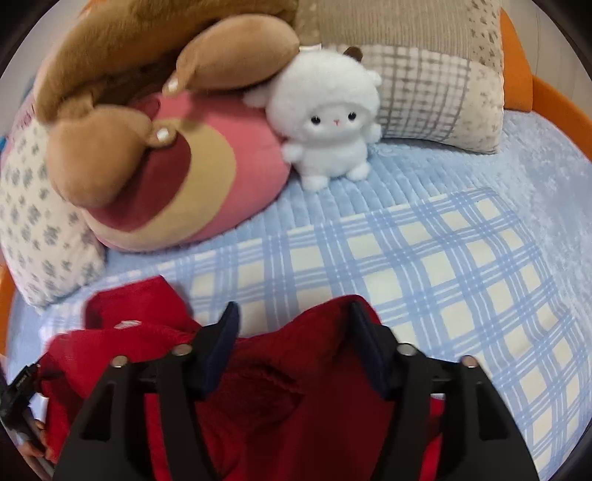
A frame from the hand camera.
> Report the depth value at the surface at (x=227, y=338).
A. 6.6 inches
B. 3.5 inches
B.
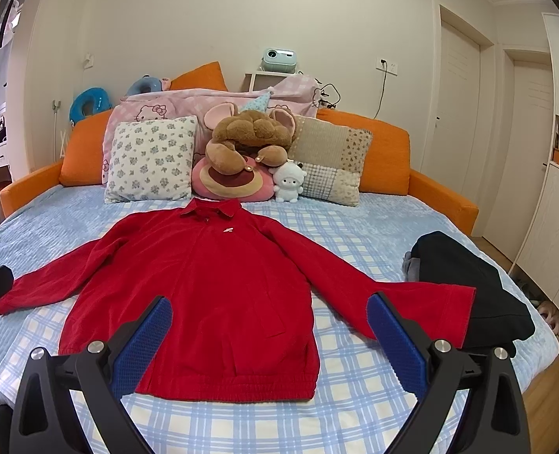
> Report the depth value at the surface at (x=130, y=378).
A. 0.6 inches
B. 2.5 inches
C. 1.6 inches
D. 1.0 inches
B.
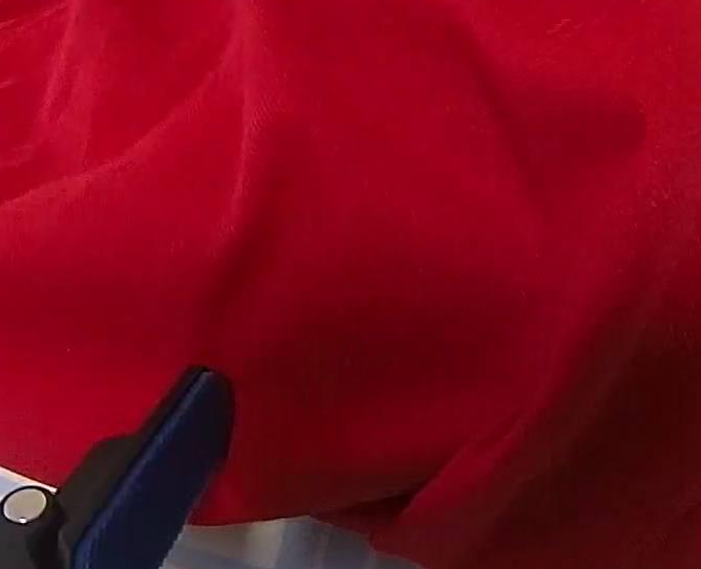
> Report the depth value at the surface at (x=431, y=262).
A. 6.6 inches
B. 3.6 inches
B.
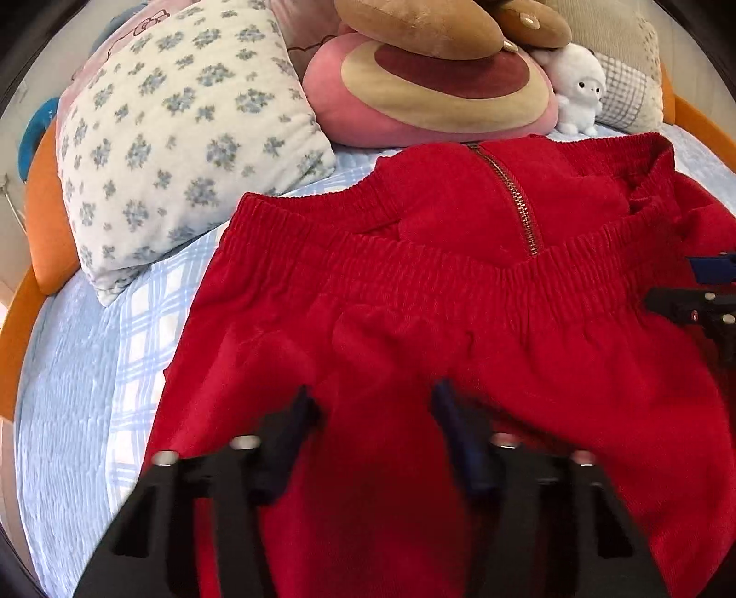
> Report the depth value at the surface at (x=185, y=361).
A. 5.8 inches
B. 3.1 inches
A.
